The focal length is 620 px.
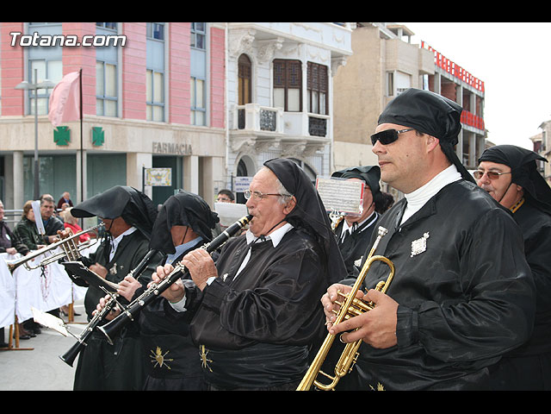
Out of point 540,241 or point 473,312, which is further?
point 540,241

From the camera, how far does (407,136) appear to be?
104 inches

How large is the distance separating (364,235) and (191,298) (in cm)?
220

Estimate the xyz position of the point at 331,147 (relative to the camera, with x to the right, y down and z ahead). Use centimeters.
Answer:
(272, -289, 2998)

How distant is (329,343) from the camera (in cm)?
262

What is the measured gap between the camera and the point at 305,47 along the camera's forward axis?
27344mm

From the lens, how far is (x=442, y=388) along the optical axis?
2477 mm

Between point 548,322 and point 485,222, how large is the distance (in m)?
1.26

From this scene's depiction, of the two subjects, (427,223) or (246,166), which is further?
(246,166)

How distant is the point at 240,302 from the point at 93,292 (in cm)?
232

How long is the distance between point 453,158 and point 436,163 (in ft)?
0.24

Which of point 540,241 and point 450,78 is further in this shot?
point 450,78

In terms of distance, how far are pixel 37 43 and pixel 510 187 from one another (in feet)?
65.0

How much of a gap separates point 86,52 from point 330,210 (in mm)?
17558

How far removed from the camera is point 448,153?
266 centimetres

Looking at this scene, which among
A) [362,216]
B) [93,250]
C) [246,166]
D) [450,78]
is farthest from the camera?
[450,78]

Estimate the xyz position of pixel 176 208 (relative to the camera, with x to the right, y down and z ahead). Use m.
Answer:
(-0.76, 0.01, 4.73)

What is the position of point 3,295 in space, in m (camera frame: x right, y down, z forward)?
(-3.76, 1.22, 8.57)

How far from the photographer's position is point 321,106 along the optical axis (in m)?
29.1

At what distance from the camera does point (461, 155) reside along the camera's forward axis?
49969 mm

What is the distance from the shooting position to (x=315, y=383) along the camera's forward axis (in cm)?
266

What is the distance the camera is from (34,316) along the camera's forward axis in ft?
14.3

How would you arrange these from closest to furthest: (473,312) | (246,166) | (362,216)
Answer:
(473,312) < (362,216) < (246,166)
